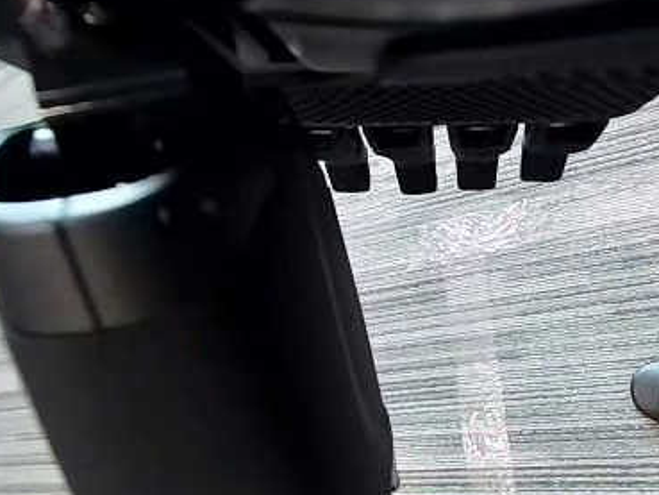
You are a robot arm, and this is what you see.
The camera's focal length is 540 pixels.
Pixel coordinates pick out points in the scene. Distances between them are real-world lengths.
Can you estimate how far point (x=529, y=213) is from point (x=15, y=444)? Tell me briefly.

Roughly 98.5 cm in a straight line.

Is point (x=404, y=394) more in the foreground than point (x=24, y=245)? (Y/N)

N

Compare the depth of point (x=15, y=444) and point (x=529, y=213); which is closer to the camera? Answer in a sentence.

It looks like point (x=529, y=213) is nearer.

